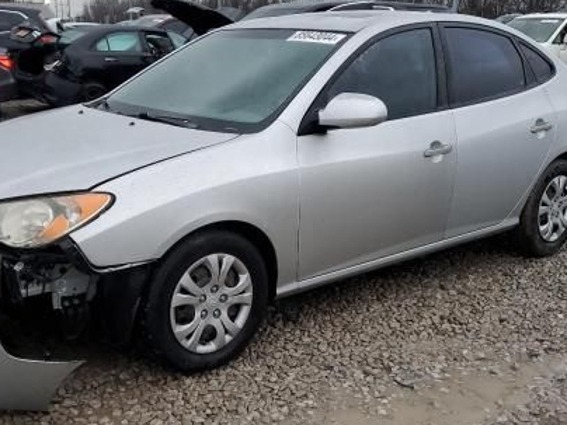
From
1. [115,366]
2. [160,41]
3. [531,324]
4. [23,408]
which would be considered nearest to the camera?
[23,408]

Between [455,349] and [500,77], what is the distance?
1789mm

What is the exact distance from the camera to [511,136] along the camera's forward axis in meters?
4.35

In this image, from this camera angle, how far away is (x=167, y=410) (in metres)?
2.94

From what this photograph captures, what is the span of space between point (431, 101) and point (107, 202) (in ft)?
6.69

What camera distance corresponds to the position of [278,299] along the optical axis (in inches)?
149

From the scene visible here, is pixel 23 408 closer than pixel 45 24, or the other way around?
pixel 23 408

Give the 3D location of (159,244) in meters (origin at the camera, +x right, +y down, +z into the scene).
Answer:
(-0.50, 0.13, 2.82)

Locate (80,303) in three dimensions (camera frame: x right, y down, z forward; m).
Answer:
(-0.79, 0.35, 2.71)

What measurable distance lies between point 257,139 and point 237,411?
47.0 inches

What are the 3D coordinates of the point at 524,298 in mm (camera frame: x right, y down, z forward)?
(1422, 507, 4316)

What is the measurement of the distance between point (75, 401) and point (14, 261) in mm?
702

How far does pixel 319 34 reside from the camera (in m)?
3.82

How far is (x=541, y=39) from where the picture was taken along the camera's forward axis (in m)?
13.9

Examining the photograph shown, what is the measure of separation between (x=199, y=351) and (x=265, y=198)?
74cm

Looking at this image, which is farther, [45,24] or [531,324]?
[45,24]

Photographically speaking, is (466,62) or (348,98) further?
(466,62)

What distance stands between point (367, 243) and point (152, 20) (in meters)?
18.0

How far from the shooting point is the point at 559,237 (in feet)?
16.4

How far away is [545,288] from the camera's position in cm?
448

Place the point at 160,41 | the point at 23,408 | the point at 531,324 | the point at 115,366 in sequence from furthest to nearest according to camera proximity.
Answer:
the point at 160,41 > the point at 531,324 > the point at 115,366 > the point at 23,408

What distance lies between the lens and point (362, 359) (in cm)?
348

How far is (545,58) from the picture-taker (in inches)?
192
